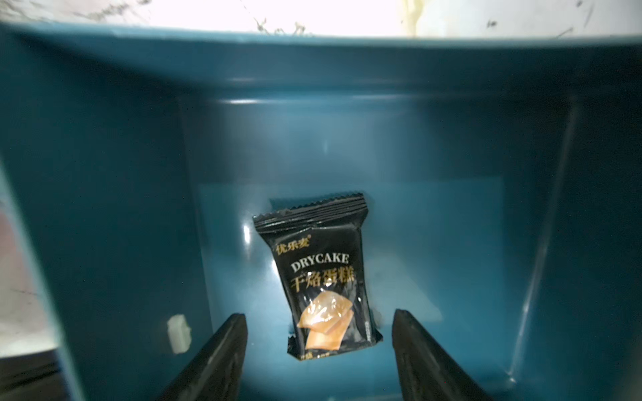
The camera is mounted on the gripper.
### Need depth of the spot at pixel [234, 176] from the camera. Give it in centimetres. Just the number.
10.9

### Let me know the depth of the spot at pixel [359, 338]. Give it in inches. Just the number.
4.7

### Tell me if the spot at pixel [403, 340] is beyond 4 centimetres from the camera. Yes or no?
yes

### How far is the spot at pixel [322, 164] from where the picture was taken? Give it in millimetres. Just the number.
113

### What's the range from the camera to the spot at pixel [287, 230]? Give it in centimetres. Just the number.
10.6

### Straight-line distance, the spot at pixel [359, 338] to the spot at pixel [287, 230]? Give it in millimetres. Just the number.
67

